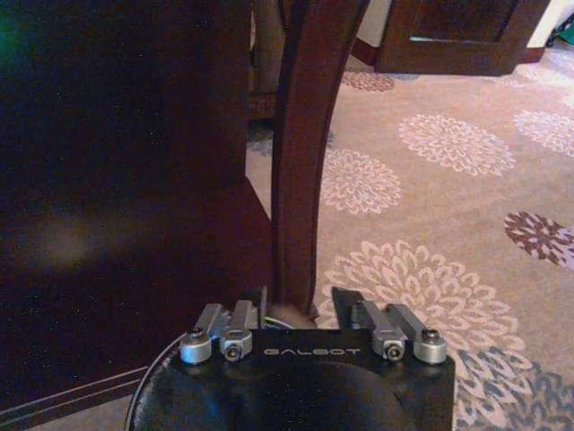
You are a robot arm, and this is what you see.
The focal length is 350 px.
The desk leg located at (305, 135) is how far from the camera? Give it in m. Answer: 0.439 metres
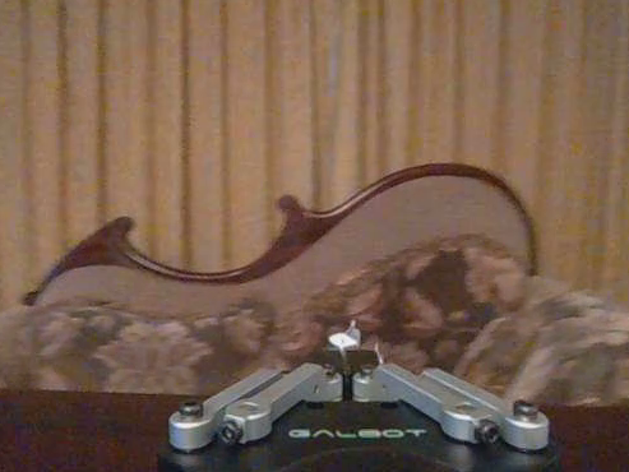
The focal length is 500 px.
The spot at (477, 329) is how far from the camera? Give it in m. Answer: 1.314 metres
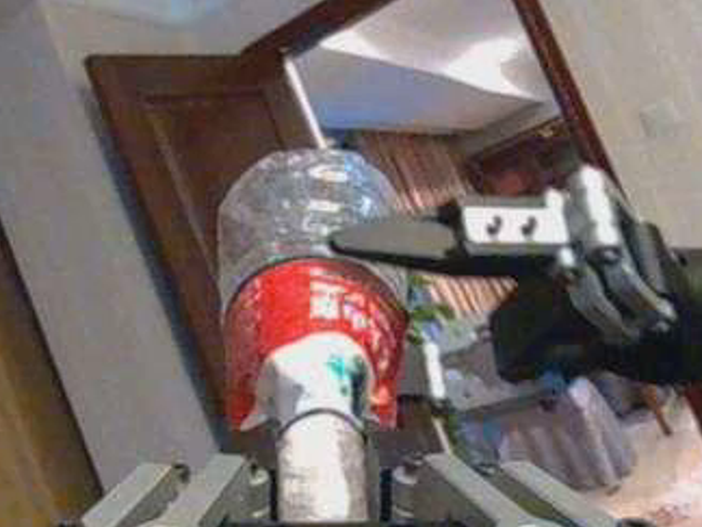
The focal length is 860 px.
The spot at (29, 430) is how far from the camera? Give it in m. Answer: 2.576 metres
